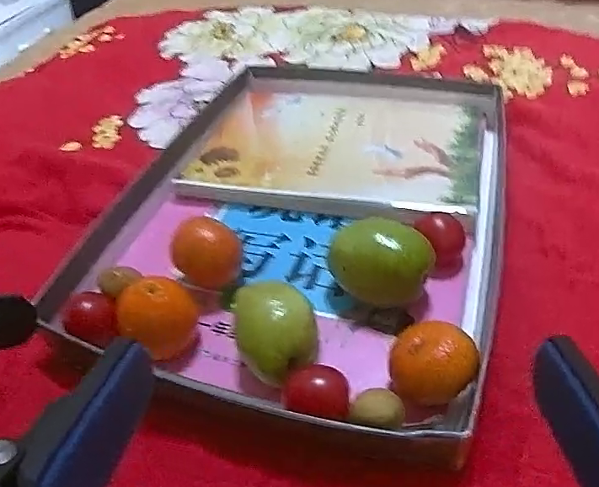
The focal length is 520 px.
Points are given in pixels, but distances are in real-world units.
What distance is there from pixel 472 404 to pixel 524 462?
41mm

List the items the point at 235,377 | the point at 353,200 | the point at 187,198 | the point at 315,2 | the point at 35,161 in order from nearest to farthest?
the point at 235,377, the point at 353,200, the point at 187,198, the point at 35,161, the point at 315,2

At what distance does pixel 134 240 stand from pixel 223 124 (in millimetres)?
134

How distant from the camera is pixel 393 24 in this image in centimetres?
52.7

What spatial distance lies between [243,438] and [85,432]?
153 millimetres

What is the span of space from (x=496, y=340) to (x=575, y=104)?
0.248 metres

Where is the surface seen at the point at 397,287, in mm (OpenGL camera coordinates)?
(47, -22, -245)

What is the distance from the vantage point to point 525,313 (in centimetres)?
24.7

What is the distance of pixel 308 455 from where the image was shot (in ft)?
0.705

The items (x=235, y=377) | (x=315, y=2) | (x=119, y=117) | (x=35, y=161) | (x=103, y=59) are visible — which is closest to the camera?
(x=235, y=377)

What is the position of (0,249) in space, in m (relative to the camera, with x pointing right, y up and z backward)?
(-0.228, -0.009, -0.346)

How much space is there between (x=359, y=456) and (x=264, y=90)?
33.0 centimetres

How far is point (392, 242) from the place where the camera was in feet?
0.807

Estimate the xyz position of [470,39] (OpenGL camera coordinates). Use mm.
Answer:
(176, 211, -485)

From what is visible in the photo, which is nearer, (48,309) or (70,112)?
(48,309)

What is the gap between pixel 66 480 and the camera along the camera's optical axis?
0.072 metres

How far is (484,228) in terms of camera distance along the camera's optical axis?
11.61 inches

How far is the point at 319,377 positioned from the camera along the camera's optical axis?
211 mm

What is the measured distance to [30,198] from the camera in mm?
381

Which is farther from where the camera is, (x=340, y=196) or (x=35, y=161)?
(x=35, y=161)

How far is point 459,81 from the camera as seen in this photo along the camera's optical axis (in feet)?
1.276

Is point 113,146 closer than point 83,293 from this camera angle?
No

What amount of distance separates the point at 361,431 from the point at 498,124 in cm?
26.1
